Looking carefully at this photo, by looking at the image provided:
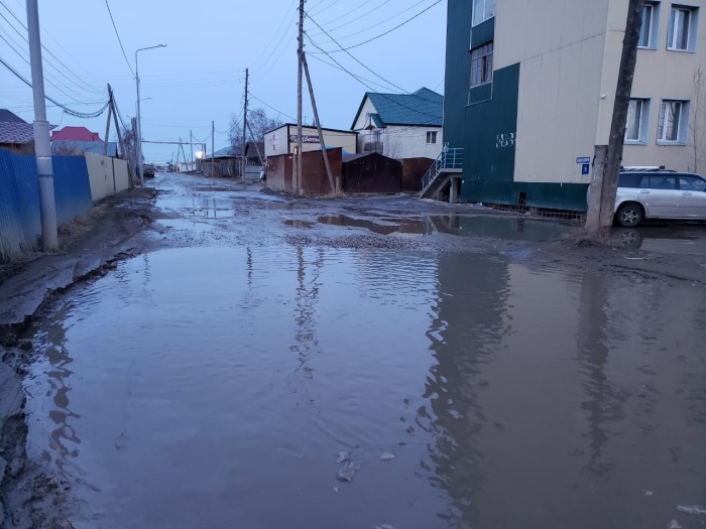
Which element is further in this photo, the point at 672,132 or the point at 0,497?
the point at 672,132

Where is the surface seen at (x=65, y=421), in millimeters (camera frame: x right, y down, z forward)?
(-2107, 1151, 3932)

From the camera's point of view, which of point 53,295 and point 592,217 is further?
point 592,217

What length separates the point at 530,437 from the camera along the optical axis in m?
3.71

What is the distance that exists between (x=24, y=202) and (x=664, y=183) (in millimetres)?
16364

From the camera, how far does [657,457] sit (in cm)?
345

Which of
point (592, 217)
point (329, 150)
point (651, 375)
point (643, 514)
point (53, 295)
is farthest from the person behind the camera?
point (329, 150)

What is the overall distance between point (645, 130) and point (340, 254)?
46.3ft

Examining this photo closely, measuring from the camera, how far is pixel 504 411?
13.5 feet

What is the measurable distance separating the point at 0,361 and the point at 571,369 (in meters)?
5.34

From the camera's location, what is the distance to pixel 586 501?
300 cm

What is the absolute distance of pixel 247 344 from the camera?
5.59 metres

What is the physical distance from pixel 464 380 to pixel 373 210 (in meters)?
19.9

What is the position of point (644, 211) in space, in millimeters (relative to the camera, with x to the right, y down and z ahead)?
(8620, -1578, 15859)

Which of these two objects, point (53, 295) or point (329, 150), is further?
point (329, 150)

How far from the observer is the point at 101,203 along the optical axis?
2452cm

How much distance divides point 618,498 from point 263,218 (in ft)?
56.3

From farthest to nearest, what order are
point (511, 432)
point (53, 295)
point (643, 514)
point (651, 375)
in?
point (53, 295)
point (651, 375)
point (511, 432)
point (643, 514)

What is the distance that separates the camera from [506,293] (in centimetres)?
802

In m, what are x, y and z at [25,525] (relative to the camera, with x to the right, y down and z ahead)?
(-1.68, 1.34, 2.76)

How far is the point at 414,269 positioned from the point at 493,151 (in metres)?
17.8

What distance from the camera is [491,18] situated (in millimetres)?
25484

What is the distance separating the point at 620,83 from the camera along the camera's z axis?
12398mm
